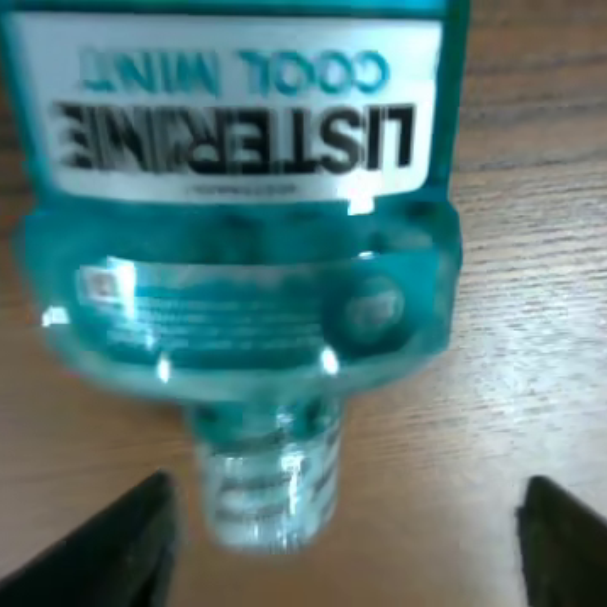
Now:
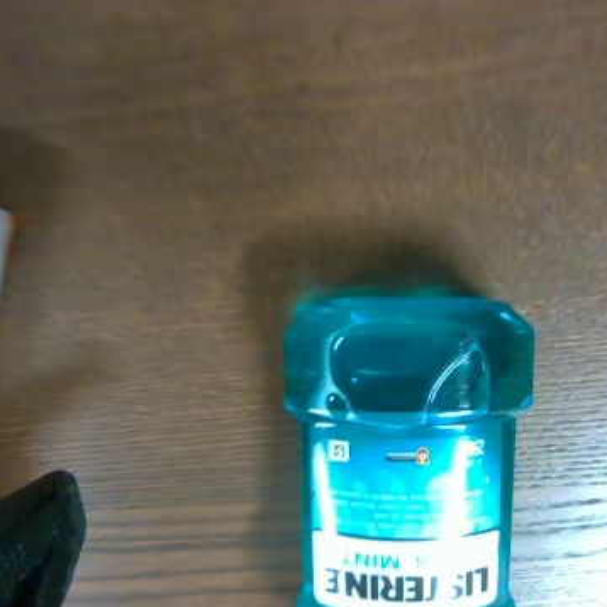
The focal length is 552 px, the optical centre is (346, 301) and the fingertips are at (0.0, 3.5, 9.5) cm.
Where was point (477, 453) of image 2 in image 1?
out of view
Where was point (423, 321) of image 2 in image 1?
out of view
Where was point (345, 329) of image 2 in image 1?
out of view
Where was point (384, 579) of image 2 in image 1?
[186, 117]
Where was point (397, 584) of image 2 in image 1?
[219, 129]
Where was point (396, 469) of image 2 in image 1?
out of view
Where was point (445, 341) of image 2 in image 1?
out of view
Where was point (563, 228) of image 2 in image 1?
out of view
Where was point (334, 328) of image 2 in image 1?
out of view
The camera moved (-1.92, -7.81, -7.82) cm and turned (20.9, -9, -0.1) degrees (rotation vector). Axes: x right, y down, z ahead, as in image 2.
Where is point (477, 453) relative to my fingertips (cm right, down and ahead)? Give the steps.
Match in image 1: out of view, so can't triangulate
Estimated depth ≈ 16.4 cm
Right of the camera = (x - centre x) * depth / focal length = (477 - 346) * 16.4 / 552 = 3.9 cm
Down from the camera = (y - centre y) * depth / focal length = (453 - 301) * 16.4 / 552 = 4.5 cm
Offset = (right, down, depth) - fingertips = (3.9, 4.5, 16.4) - (0.0, 3.5, 9.5) = (3.9, 1.0, 6.9) cm
Between the fingers? no
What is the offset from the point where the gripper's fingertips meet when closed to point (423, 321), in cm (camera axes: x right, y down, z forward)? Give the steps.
Match in image 1: out of view, so can't triangulate
Estimated depth ≈ 16.0 cm
Right of the camera = (x - centre x) * depth / focal length = (423 - 346) * 16.0 / 552 = 2.2 cm
Down from the camera = (y - centre y) * depth / focal length = (321 - 301) * 16.0 / 552 = 0.6 cm
Offset = (right, down, depth) - fingertips = (2.2, 0.6, 16.0) - (0.0, 3.5, 9.5) = (2.2, -2.9, 6.5) cm
Between the fingers? no
